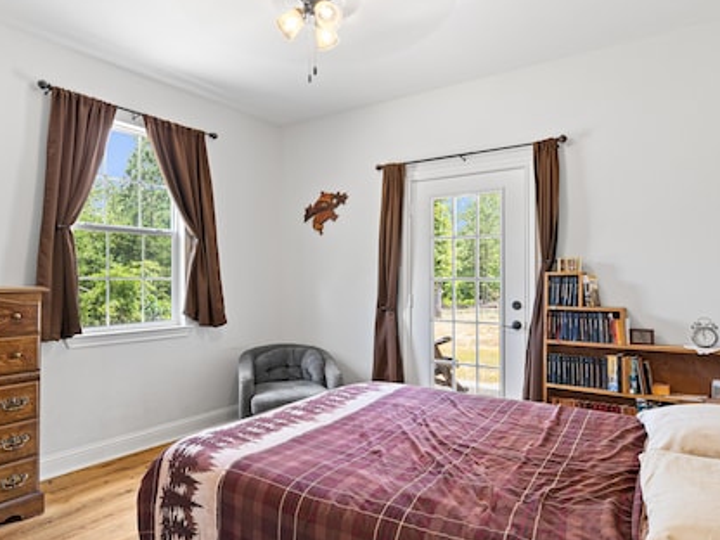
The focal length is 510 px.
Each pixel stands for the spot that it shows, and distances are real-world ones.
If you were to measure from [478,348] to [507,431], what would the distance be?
1.86 meters

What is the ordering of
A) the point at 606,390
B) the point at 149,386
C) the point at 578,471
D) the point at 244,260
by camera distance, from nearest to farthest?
the point at 578,471 → the point at 606,390 → the point at 149,386 → the point at 244,260

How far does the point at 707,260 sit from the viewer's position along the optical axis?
3.15 m

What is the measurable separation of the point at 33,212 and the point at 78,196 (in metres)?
0.28

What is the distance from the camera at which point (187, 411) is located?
4070 mm

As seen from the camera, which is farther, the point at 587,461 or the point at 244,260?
the point at 244,260

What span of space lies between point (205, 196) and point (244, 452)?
2.80 metres

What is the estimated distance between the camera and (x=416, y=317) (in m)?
4.23

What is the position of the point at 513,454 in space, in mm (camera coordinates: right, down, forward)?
(551, 671, 1840)

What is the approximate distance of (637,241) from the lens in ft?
11.0

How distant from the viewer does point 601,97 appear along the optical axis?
11.5 ft

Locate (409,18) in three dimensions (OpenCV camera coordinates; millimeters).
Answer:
(256, -1333, 2773)

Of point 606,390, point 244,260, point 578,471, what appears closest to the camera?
point 578,471

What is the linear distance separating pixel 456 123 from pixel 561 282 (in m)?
1.50

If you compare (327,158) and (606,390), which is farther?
(327,158)

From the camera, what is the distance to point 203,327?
420cm

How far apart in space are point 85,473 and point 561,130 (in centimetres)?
398

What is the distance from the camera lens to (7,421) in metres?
2.56

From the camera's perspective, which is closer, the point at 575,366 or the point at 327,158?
the point at 575,366

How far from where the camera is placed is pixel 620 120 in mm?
3439

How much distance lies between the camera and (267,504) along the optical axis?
1.48 m

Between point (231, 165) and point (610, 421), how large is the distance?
3.54m

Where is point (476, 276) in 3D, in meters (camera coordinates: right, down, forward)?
(0.89, 0.06, 3.97)
